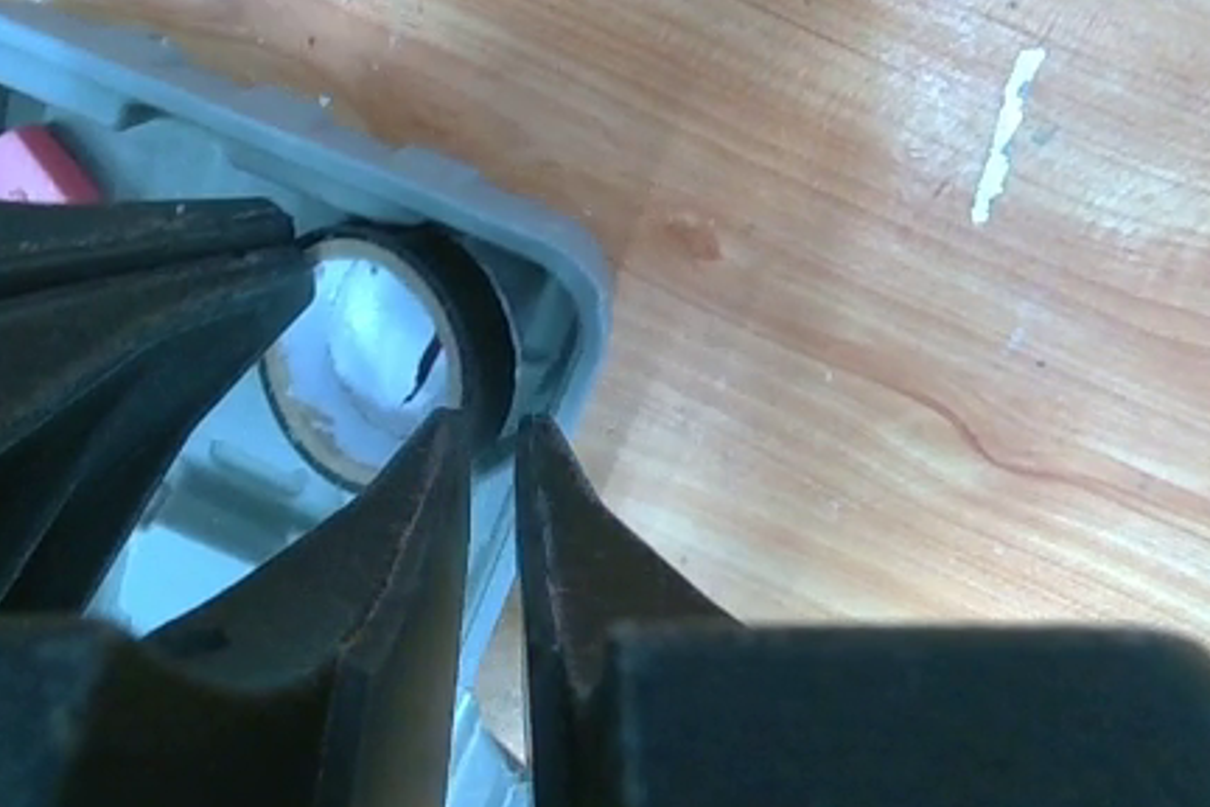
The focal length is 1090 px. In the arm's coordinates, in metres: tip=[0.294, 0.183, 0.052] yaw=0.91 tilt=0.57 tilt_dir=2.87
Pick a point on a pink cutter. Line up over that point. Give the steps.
Pink cutter: at (21, 166)
Where the gripper would land: (508, 412)
Error right in the picture ≈ -0.088 m
Error up in the picture ≈ 0.028 m
Picture right, in the arm's axes = (cos(yaw), sin(yaw)) = (cos(0.91), sin(0.91)) = (0.614, 0.790)
Picture up, in the arm's axes = (-sin(yaw), cos(yaw)) = (-0.790, 0.614)
Move = error right * picture right + error up * picture up = -0.088 * (0.614, 0.790) + 0.028 * (-0.790, 0.614) = (-0.076, -0.052) m
New position = tip + move = (0.294, 0.183) + (-0.076, -0.052) = (0.218, 0.131) m
Distance to move = sqrt((-0.076)^2 + (-0.052)^2) = 0.092 m
Lined up before the move (within 0.02 m)? 0.092 >= 0.02, so no
